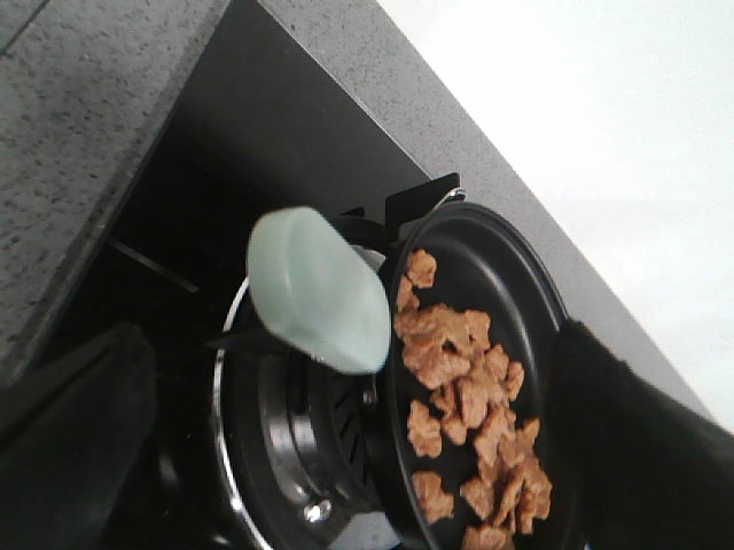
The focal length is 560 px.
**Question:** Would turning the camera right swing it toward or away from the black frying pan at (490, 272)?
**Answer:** toward

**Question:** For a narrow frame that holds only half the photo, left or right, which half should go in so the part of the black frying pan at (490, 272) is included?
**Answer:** right

